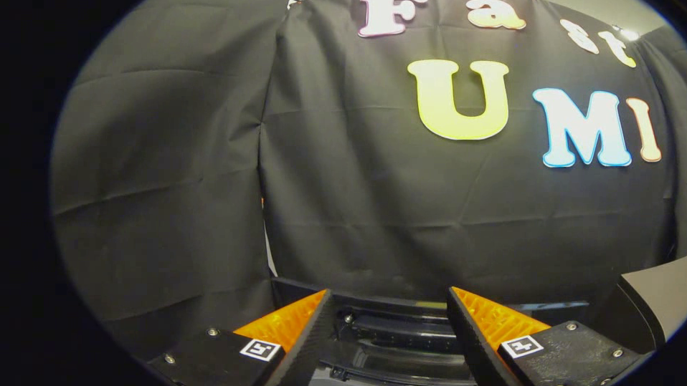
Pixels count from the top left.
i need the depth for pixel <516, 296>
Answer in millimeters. 543 millimeters.
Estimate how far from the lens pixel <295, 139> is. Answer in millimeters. 697 millimeters.
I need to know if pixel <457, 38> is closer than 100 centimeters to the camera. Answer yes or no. Yes.
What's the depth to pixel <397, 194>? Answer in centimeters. 65.7 centimeters.
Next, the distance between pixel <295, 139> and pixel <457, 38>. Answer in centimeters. 69.0 centimeters.
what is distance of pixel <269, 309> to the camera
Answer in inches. 25.6 inches.
